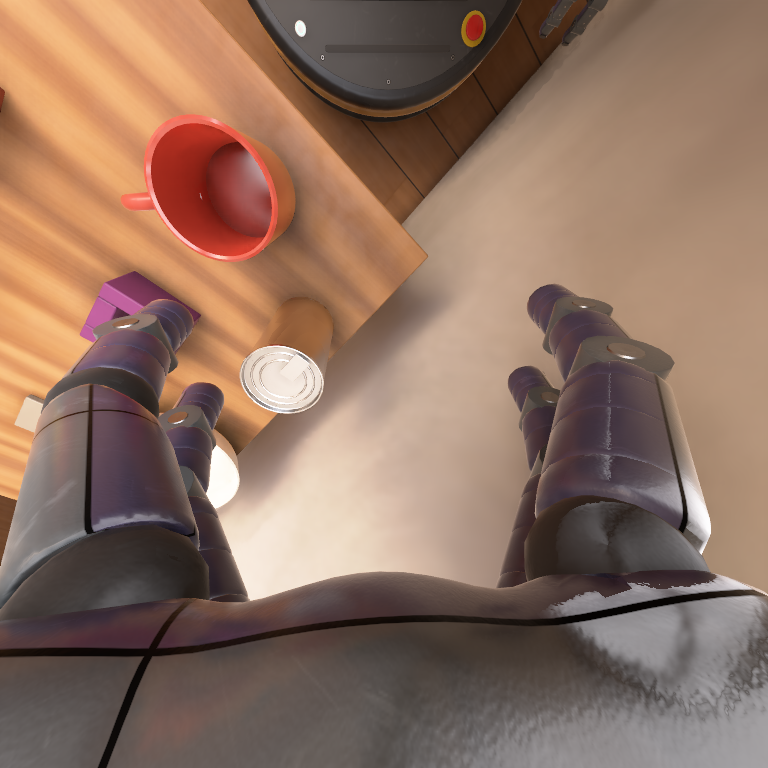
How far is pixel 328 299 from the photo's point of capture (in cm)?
33.3

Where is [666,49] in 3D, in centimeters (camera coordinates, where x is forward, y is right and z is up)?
(35.8, 33.7, 39.9)

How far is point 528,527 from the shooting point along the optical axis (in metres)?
0.089

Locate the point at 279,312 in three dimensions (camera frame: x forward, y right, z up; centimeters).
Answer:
(30.1, -10.5, 7.2)

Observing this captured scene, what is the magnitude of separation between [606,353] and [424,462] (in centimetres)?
19.8

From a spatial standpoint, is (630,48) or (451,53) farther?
(451,53)

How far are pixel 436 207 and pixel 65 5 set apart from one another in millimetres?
689

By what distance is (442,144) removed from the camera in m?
0.882

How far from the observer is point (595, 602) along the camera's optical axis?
3.2 centimetres

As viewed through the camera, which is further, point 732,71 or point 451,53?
point 451,53

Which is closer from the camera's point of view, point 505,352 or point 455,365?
point 505,352

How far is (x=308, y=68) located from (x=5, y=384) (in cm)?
74.0

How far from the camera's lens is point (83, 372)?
7.8 centimetres

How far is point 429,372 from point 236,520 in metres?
0.455

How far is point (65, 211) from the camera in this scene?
27.2 cm

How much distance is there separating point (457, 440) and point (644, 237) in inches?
8.15

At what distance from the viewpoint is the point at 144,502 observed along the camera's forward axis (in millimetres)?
47

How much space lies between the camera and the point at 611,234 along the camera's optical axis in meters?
0.251

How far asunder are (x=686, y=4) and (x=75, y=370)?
0.742 meters

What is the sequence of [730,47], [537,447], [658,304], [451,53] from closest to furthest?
[537,447], [658,304], [730,47], [451,53]

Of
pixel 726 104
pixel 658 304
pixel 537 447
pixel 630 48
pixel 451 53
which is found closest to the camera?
pixel 537 447

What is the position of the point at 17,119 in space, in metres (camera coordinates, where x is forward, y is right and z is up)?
(0.237, -0.290, 0.209)

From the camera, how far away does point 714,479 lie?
125mm
